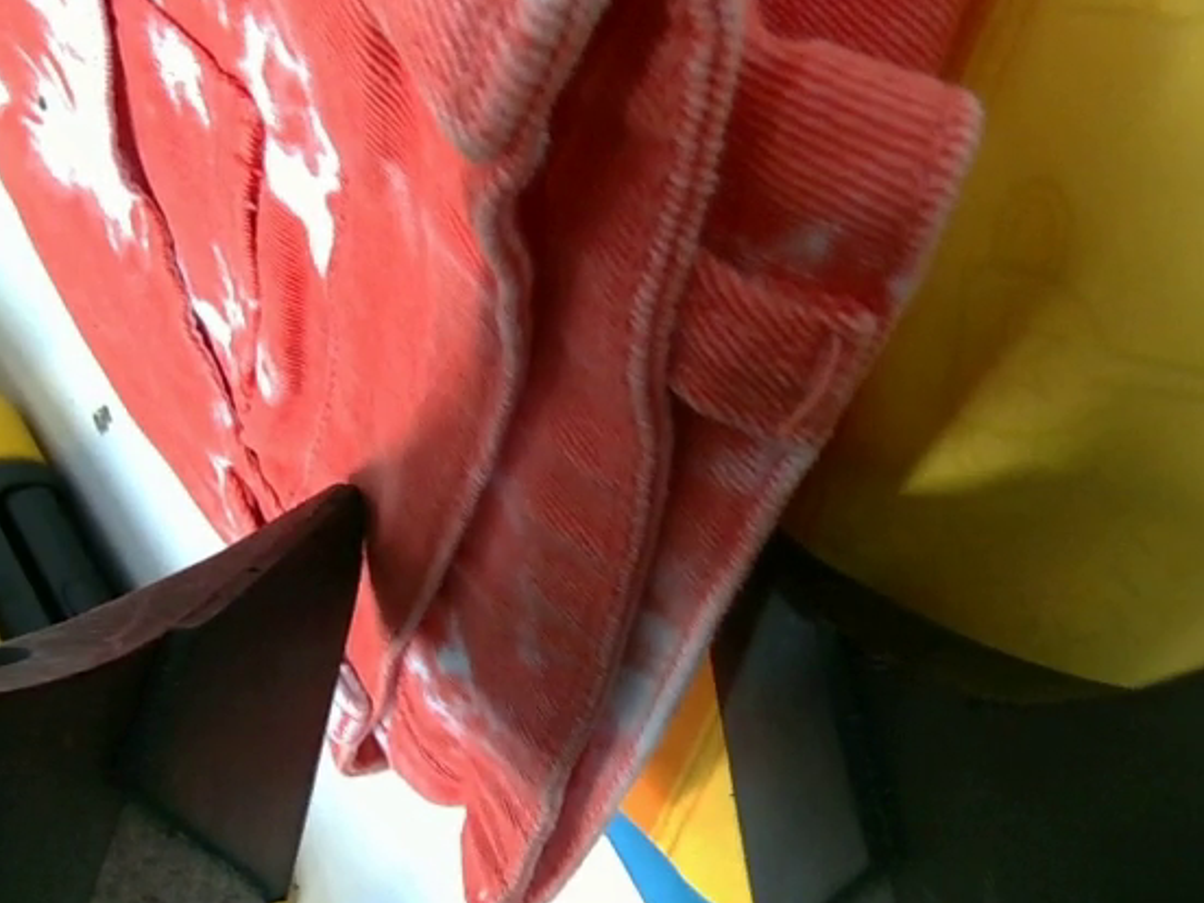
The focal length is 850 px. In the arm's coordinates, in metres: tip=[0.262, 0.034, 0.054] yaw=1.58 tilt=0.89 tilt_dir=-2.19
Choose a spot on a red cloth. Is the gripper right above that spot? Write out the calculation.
Red cloth: pixel (450, 195)
Where the gripper would land: (518, 512)
Gap right in the image ≈ 0.032 m, ignoring height (the point only appears left of the landing spot because of the viewpoint)
Gap up in the image ≈ 0.062 m
Image right, in the arm's axes = (cos(yaw), sin(yaw)) = (cos(1.58), sin(1.58)) = (-0.009, 1.000)
Image up, in the arm's axes = (-sin(yaw), cos(yaw)) = (-1.000, -0.009)
Move = gap right * image right + gap up * image up = 0.032 * (-0.009, 1.000) + 0.062 * (-1.000, -0.009) = (-0.062, 0.031) m
Target = tip + move = (0.262, 0.034) + (-0.062, 0.031) = (0.200, 0.065) m
Distance to move = sqrt((-0.062)^2 + 0.031^2) = 0.069 m
Lined up (within 0.02 m)? 0.069 >= 0.02, so no
